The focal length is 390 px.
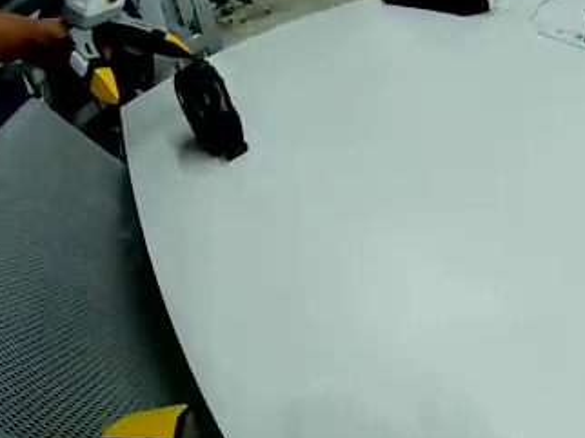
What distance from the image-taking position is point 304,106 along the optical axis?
15.91 inches

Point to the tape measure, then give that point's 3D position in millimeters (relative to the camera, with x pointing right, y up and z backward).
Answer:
[209,108], at (-88, 109, -374)

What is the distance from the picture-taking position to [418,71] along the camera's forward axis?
1.294 feet

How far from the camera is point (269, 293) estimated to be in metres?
0.245

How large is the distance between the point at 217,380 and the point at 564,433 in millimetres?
189

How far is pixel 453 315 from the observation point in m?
0.192

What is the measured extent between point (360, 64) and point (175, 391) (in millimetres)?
405

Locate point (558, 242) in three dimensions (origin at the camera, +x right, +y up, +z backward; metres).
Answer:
(0.163, -0.015, -0.197)

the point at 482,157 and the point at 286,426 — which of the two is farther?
the point at 482,157

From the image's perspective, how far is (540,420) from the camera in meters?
0.136

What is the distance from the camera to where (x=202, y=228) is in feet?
1.024

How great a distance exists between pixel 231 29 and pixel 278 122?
12.328 feet

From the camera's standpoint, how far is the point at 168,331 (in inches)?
11.39

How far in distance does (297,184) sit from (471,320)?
0.579ft

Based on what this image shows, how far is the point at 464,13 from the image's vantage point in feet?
1.753

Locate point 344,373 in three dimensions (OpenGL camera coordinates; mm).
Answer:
(24, -82, -191)

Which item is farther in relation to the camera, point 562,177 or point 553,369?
point 562,177

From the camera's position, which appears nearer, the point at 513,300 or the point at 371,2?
the point at 513,300

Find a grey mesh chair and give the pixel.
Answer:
[29,326]
